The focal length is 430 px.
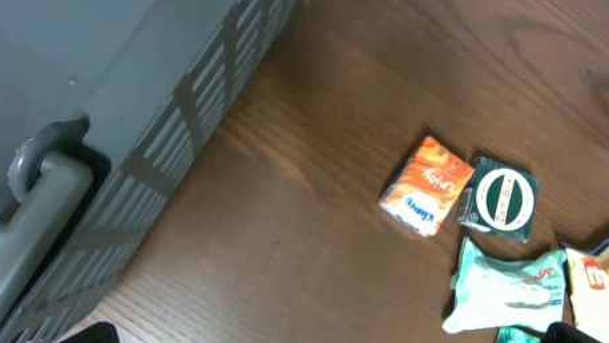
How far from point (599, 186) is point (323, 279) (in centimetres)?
29.6

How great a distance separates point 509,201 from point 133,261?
0.33 metres

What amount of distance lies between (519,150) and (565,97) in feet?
0.27

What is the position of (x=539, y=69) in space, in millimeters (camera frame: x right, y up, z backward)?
(240, 104, -434)

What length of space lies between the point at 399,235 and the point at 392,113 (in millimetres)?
114

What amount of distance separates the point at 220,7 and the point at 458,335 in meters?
0.36

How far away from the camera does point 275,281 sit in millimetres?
366

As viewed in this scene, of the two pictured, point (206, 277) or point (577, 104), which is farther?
point (577, 104)

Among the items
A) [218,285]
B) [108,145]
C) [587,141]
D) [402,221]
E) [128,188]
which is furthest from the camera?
[587,141]

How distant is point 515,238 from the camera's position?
0.37 metres

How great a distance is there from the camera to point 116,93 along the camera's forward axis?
0.11 metres

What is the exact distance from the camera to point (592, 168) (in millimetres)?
421

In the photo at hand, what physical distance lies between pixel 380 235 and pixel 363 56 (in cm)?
17.0

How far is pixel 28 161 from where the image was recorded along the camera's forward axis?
9.9 cm

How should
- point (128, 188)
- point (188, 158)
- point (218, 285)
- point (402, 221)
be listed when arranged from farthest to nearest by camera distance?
point (402, 221) > point (218, 285) > point (188, 158) > point (128, 188)

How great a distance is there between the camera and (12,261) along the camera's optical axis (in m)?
0.09

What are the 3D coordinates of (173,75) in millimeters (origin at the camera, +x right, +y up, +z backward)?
(-33, 24, -113)

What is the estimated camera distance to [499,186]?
0.38m

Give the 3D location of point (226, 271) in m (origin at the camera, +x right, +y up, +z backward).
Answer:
(-0.065, -0.085, -0.363)

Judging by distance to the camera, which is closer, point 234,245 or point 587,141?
point 234,245

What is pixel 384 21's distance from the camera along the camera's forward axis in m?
0.42

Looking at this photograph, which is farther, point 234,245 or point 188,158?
point 234,245

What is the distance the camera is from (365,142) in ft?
1.30
